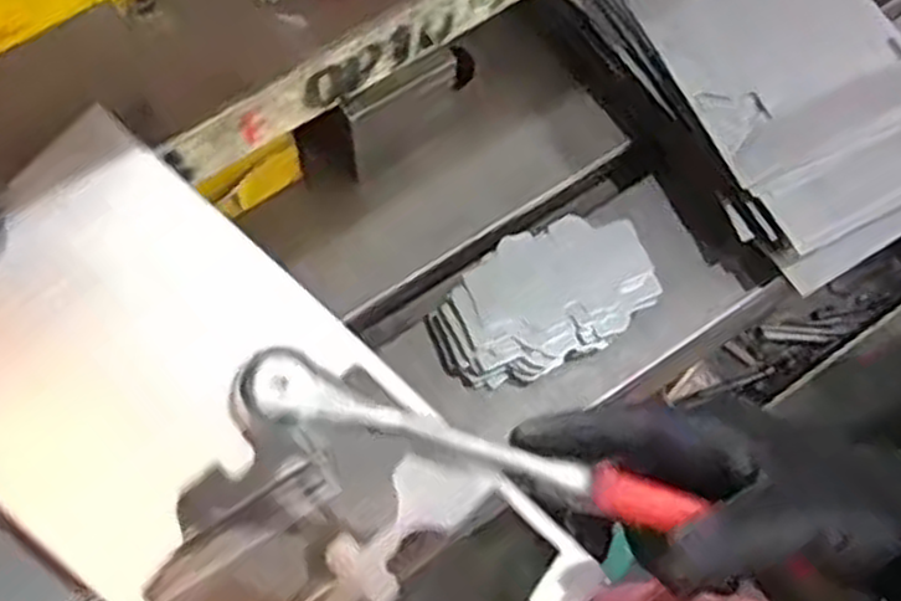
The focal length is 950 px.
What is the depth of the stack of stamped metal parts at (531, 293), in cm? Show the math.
Edges: (436, 351), (645, 249)
Actual span: about 13.7 cm
Span in pixels = sqrt((645 - 436)^2 + (351 - 249)^2) = 233 px
Distance from the camera = focal length * actual span / span in pixels = 950 * 13.7 / 233 = 55.9 cm
